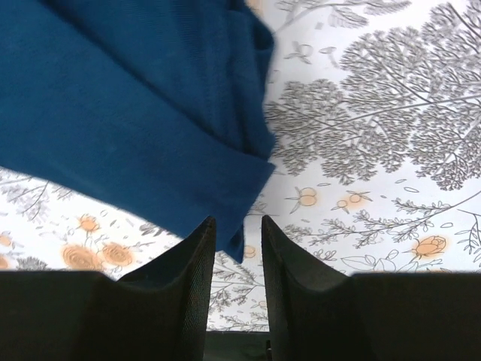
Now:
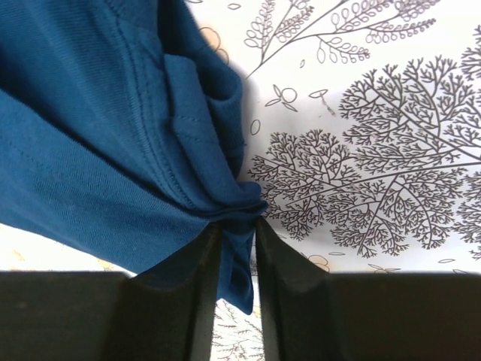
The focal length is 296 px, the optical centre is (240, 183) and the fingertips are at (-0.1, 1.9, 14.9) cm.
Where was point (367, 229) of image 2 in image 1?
[349, 160]
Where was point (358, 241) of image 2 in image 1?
[341, 171]
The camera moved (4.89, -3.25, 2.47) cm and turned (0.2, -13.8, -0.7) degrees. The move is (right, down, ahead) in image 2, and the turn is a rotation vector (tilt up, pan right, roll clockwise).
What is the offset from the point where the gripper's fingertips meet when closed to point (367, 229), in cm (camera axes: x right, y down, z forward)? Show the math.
Same point in image 1: (349, 160)
Lens distortion: small
Corrected for the turn = (349, 160) rotated by (-0.2, 13.8, 0.7) degrees = (440, 160)
Shift in x = 440 - 367 = 73 px
Pixels from centre = 440 - 240 = 200 px
Depth = (focal length * move right - pixels from centre * move ahead) / shift = (296 * 4.89 - 200 * 2.47) / 73 = (1447.44 - 494) / 73 = 953.44 / 73 = 13.1 cm
Right of the camera = (x - centre x) * depth / focal length = (367 - 240) * 13.1 / 296 = 5.6 cm
Down from the camera = (y - centre y) * depth / focal length = (229 - 183) * 13.1 / 296 = 2.0 cm
From the fingertips = (right, down, depth) - fingertips = (5.6, 2.0, 13.1) - (-0.1, 1.9, 14.9) = (5.7, 0.1, -1.8) cm
Between the fingers? no
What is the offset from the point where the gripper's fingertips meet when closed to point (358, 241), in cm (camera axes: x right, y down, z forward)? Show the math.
Same point in image 1: (341, 171)
Lens distortion: small
Corrected for the turn = (341, 171) rotated by (-0.2, 13.8, 0.7) degrees = (430, 172)
Shift in x = 430 - 358 = 72 px
Pixels from centre = 430 - 240 = 190 px
Depth = (focal length * move right - pixels from centre * move ahead) / shift = (296 * 4.89 - 190 * 2.47) / 72 = (1447.44 - 469.3) / 72 = 978.14 / 72 = 13.6 cm
Right of the camera = (x - centre x) * depth / focal length = (358 - 240) * 13.6 / 296 = 5.4 cm
Down from the camera = (y - centre y) * depth / focal length = (241 - 183) * 13.6 / 296 = 2.7 cm
From the fingertips = (right, down, depth) - fingertips = (5.4, 2.7, 13.6) - (-0.1, 1.9, 14.9) = (5.5, 0.8, -1.3) cm
Between the fingers? no
